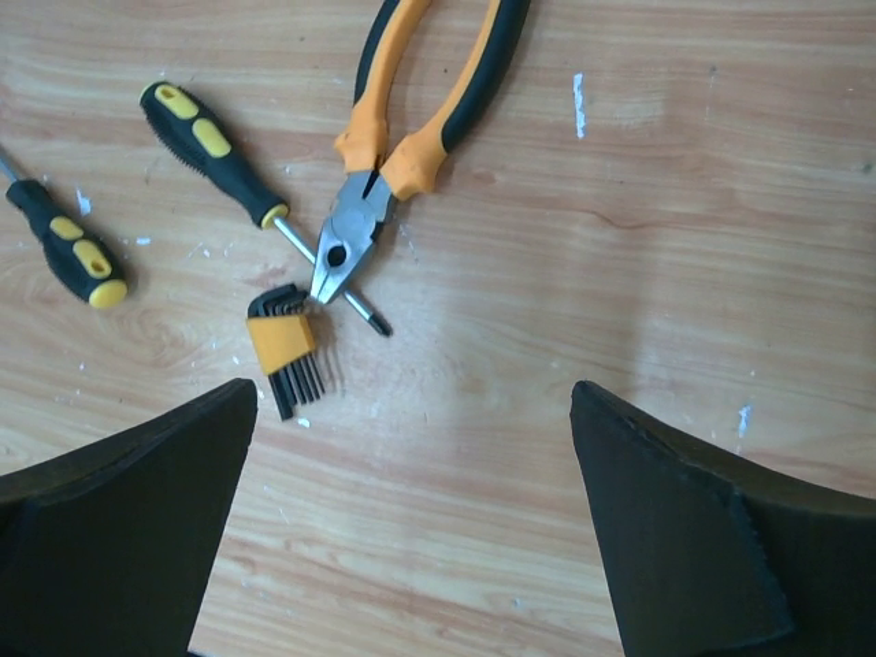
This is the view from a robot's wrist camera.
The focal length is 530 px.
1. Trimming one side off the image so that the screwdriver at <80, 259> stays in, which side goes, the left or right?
right
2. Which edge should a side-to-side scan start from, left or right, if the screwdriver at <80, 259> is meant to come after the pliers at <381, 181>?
right
